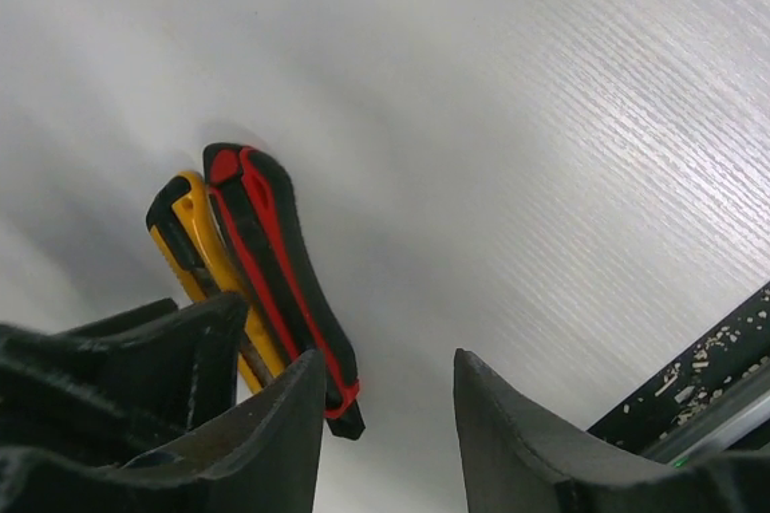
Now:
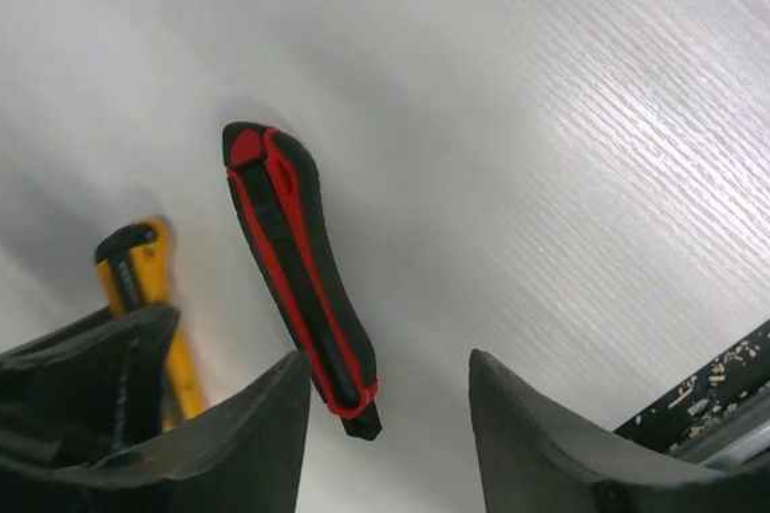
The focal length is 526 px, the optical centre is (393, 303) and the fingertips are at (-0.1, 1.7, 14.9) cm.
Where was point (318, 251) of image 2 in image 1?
[295, 259]
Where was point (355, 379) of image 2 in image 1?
[336, 380]
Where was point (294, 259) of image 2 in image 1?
[273, 267]
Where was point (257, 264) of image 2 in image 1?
[240, 272]
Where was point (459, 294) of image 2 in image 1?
[443, 291]
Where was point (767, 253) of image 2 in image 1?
[736, 237]
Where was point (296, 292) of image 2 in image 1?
[276, 298]
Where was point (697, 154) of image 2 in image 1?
[662, 144]
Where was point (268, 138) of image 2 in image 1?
[244, 157]
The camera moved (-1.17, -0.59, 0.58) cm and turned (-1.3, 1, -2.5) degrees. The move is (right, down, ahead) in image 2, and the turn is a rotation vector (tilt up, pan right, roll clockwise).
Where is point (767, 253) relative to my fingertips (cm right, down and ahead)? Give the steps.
Same point in image 1: (736, 237)
Lens distortion: small
With the camera's turn undone = (736, 237) rotated by (1.3, -1, 2.5) degrees = (727, 240)
Disparity in x = 727 − 767 = -40 px
Pixels from centre = 727 − 393 = 334 px
Depth = (focal length × move right − pixels from centre × move ahead) / disparity = (526 × (-1.17) − 334 × 0.58) / (-40) = (-615.42 − 193.72) / (-40) = -809.14 / (-40) = 20.2 cm
Right of the camera ≈ 14.6 cm
Down from the camera ≈ -1.9 cm
Offset = (right, down, depth) − fingertips = (14.6, -1.9, 20.2) − (-0.1, 1.7, 14.9) = (14.7, -3.6, 5.3) cm
Would the fingertips close on that exact spot? no
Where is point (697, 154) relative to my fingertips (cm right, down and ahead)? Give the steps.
Same point in image 1: (662, 144)
Lens distortion: small
With the camera's turn undone = (662, 144) rotated by (1.3, -1, 2.5) degrees = (659, 144)
Disparity in x = 659 − 697 = -38 px
Pixels from centre = 659 − 393 = 266 px
Depth = (focal length × move right − pixels from centre × move ahead) / disparity = (526 × (-1.17) − 266 × 0.58) / (-38) = (-615.42 − 154.28) / (-38) = -769.7 / (-38) = 20.3 cm
Right of the camera = (x − centre x) × depth / focal length = (697 − 393) × 20.3 / 526 = 11.7 cm
Down from the camera = (y − centre y) × depth / focal length = (154 − 303) × 20.3 / 526 = -5.8 cm
Offset = (right, down, depth) − fingertips = (11.7, -5.8, 20.3) − (-0.1, 1.7, 14.9) = (11.8, -7.5, 5.4) cm
Would the fingertips close on that exact spot? no
